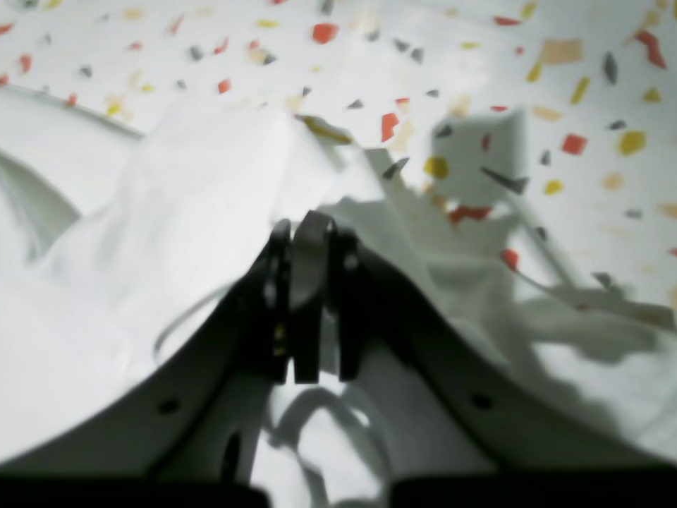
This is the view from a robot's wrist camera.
The real-world distance between the spot at (206,346) and the spot at (22,200) is approximately 22.1 cm.
For the spot at (22,200) versus the spot at (206,346), the deeper object is the spot at (22,200).
With the spot at (137,422) set to zero depth, the spot at (264,52) sits at 15.7 cm.
The direct distance between the spot at (318,41) and the spot at (137,422) works out to 20.7 cm.
